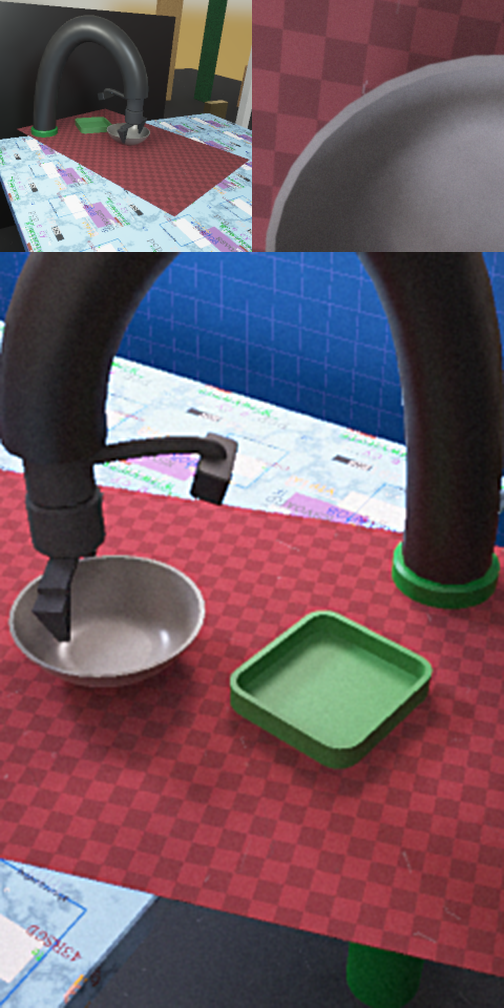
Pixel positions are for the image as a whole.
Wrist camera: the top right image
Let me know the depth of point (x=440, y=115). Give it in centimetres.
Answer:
12.6 cm
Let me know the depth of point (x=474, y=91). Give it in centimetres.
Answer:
11.4 cm
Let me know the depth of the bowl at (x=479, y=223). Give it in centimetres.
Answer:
14.7 cm
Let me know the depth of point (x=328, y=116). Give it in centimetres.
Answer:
14.4 cm
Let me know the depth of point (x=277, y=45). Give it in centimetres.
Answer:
13.9 cm
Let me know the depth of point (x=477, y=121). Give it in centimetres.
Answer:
13.1 cm
